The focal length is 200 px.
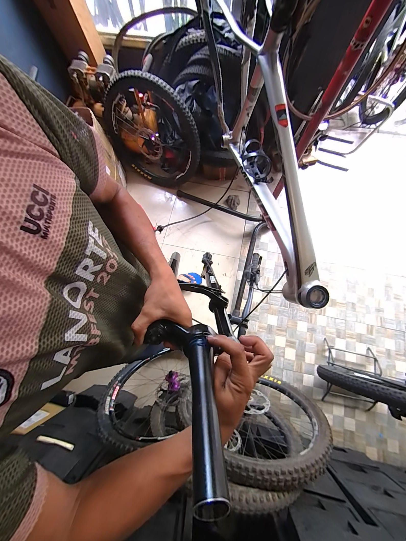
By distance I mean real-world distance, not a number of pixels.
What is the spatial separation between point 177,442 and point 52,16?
2.002m

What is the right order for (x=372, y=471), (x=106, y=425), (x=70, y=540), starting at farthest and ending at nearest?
(x=372, y=471)
(x=106, y=425)
(x=70, y=540)

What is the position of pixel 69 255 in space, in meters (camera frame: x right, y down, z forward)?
(-0.150, -0.017, 0.224)

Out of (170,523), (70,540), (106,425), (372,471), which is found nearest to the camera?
(70,540)

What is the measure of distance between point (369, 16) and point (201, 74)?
936mm

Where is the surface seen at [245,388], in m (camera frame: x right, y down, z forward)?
(0.057, 0.157, 0.264)

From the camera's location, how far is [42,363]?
0.207 metres

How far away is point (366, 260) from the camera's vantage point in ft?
4.800

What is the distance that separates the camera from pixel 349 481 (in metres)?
0.904

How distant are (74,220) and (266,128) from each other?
1657mm

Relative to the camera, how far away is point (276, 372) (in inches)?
52.03

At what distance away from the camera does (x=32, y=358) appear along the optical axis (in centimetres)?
19.3

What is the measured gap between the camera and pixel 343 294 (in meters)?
1.434

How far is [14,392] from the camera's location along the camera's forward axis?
0.611 ft

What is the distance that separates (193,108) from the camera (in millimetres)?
1190

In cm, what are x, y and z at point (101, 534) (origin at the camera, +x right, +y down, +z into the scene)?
(-12.0, 31.1, 23.3)

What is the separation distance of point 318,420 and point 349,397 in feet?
1.791

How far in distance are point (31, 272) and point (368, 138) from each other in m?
2.409

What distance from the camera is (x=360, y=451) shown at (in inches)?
46.83

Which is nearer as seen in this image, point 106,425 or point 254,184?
point 254,184

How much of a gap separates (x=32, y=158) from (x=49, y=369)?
222mm

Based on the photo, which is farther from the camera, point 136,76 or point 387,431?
point 387,431

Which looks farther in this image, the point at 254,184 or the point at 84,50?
the point at 84,50
